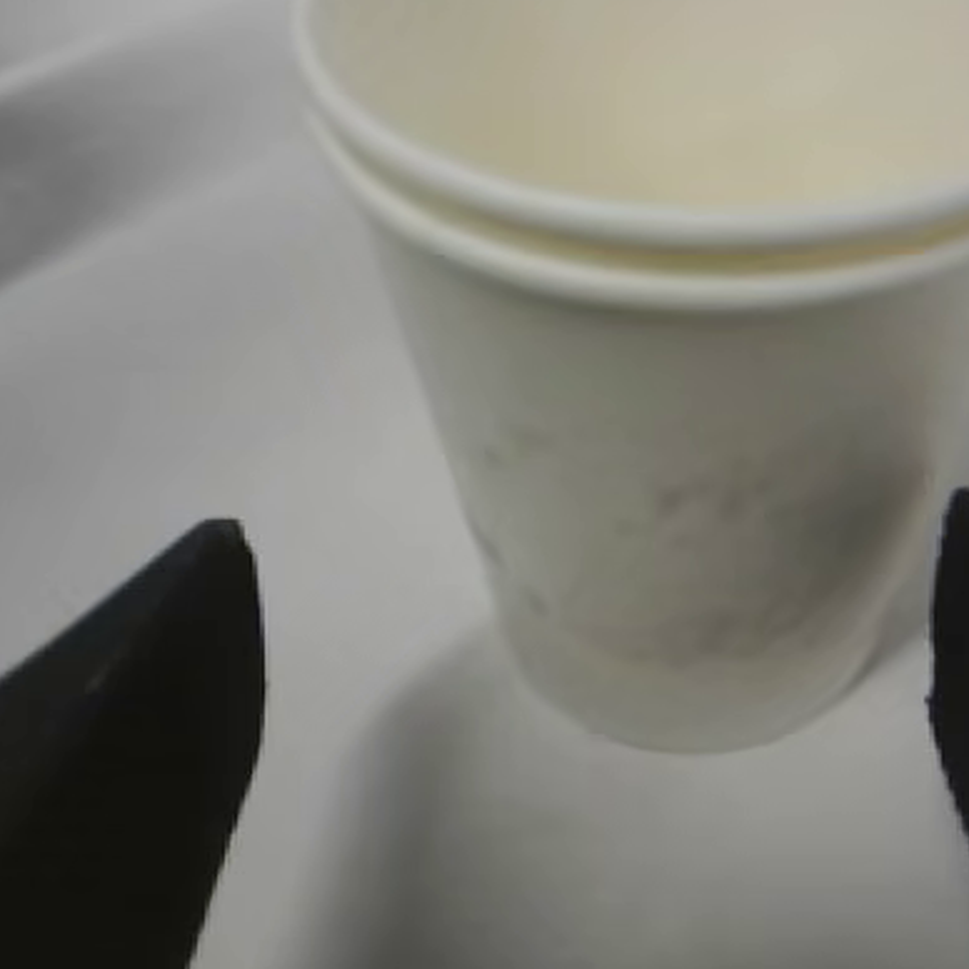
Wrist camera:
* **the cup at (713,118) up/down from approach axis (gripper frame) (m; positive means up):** 0.035
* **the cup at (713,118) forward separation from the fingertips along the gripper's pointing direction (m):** 0.045
